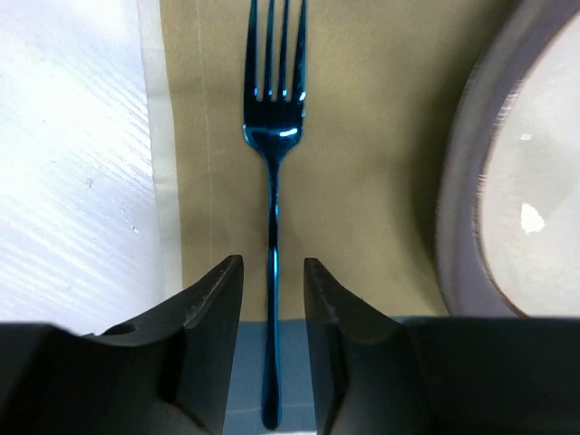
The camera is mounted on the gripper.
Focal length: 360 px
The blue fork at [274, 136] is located 0.052 m from the end effector's fingertips.
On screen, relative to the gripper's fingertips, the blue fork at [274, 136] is higher.
